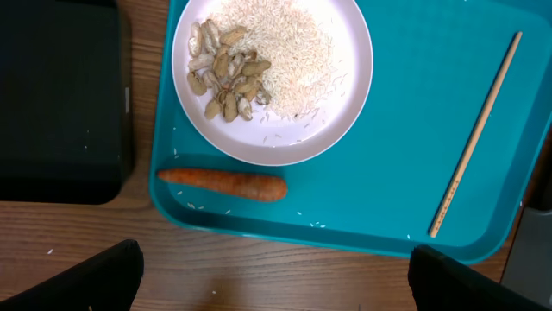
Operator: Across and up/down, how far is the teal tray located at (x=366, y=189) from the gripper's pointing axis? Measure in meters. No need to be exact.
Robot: 0.10 meters right; 0.10 meters down
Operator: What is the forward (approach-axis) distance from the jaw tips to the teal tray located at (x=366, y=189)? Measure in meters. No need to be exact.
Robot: 0.20 meters
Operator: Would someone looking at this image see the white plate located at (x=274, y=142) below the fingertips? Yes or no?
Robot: No
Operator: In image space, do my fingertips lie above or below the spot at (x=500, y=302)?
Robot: Above
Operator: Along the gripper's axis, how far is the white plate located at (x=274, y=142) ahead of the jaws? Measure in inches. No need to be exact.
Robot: 8 inches
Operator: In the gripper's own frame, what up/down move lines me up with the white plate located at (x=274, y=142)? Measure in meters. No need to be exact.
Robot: 0.04 meters down
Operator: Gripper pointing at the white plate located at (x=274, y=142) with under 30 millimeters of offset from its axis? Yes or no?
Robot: No
